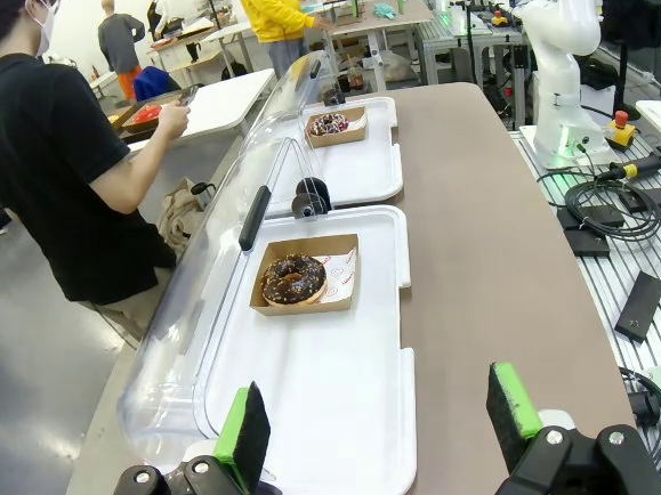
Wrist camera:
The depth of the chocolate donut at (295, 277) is 0.573 metres.
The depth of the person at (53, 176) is 0.593 metres.
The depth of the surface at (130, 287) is 0.797 metres.
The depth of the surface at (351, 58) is 3.522 metres.
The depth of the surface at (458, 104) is 0.955 metres.
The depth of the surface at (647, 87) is 2.600 metres.
